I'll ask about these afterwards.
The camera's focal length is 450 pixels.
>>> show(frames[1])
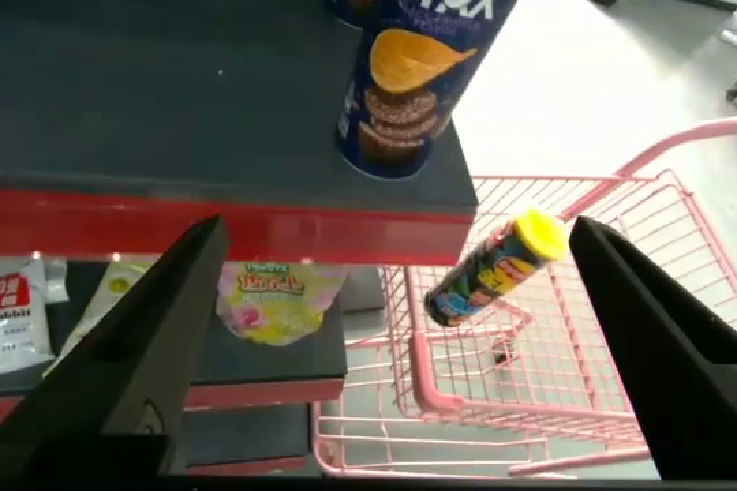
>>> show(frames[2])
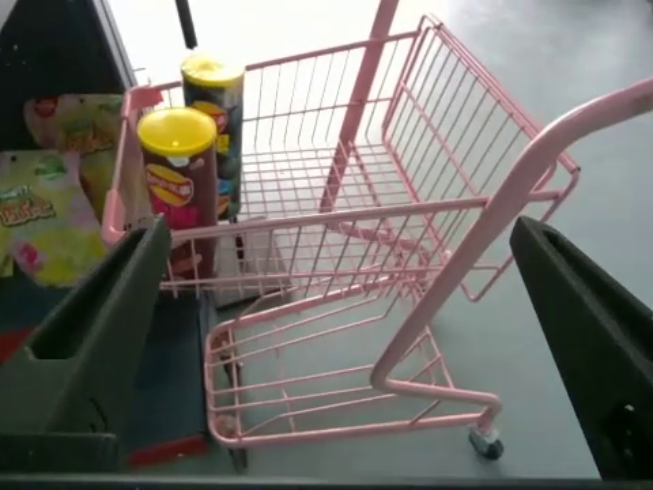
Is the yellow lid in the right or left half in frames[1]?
Right.

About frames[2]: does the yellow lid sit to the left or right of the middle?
Left.

